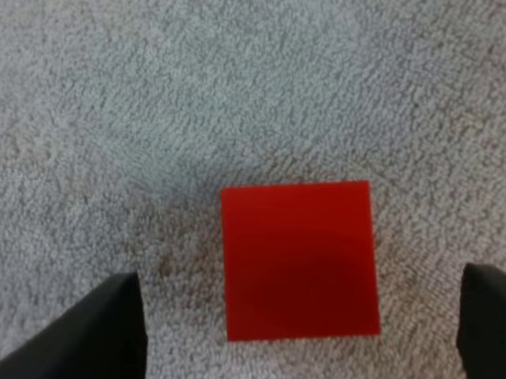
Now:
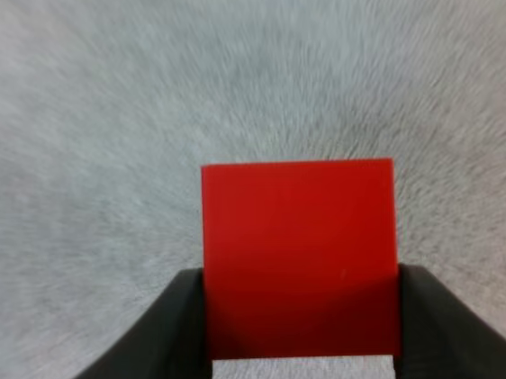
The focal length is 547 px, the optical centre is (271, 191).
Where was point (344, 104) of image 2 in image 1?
out of view
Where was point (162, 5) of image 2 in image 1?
out of view
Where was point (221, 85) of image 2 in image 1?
out of view
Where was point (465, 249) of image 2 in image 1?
out of view
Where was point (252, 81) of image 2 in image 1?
out of view
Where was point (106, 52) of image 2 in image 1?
out of view
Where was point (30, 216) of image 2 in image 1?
out of view
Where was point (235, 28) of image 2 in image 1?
out of view
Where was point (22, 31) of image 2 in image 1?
out of view
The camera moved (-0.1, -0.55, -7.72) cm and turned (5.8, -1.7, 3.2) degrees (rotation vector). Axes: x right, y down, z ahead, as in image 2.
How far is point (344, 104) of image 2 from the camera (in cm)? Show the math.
Same point in image 1: out of view, so can't triangulate
Estimated depth ~ 26.2 cm
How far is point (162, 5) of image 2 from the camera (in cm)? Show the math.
Same point in image 1: out of view, so can't triangulate
Estimated depth ~ 27.6 cm
